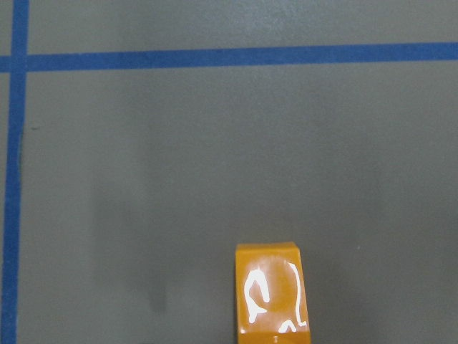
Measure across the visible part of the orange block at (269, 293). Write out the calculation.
Physical size ≈ 3.1 cm
Opposite edges: (236, 295), (304, 292)
Size in the image = √((304 − 236)² + (295 − 292)²) = 68 px
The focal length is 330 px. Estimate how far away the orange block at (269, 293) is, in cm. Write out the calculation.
Depth = focal length × physical size / size in the image = 330 × 3.1 / 68 = 15.0 cm
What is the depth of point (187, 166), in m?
0.185
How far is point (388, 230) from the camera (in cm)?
17.8
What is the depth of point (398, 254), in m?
0.177
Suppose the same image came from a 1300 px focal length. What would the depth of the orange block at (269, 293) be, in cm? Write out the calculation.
Depth = focal length × physical size / size in the image = 1300 × 3.1 / 68 = 59.3 cm
